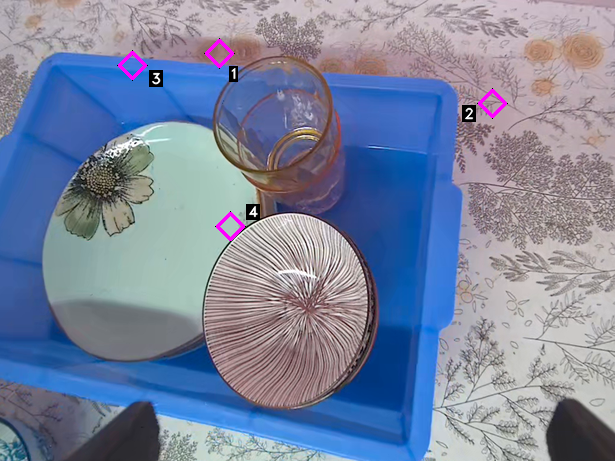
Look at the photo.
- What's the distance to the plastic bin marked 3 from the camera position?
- The plastic bin marked 3 appears at a camera distance of 35.8 centimeters.
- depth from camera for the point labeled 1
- Relative to the camera, the point labeled 1 sits at a depth of 46.4 centimeters.
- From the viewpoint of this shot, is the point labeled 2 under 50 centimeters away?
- Yes.
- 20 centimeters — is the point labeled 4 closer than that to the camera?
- No.
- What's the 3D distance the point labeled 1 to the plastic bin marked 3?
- The direct distance between the point labeled 1 and the plastic bin marked 3 works out to 13.0 centimeters.
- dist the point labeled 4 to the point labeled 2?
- The real-world distance between the point labeled 4 and the point labeled 2 is approximately 27.4 centimeters.
